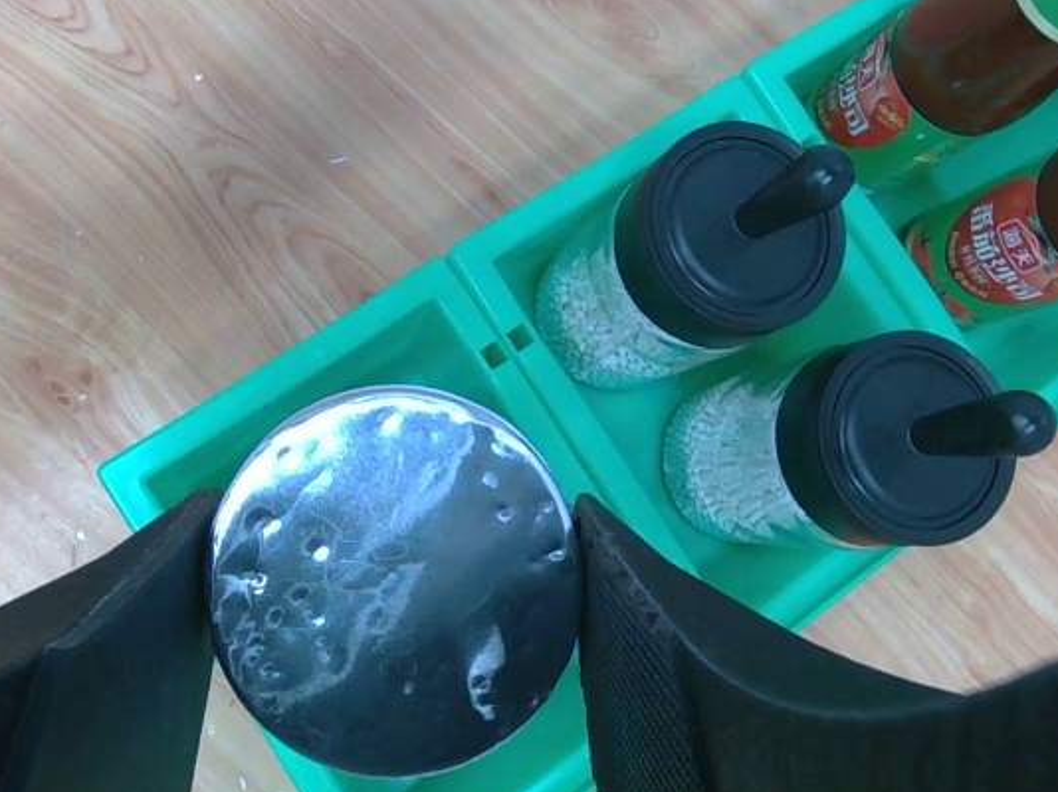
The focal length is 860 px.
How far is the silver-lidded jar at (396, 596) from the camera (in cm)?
12.6
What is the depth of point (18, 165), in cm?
32.5
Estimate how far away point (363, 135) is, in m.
0.35
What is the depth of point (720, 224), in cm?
23.7
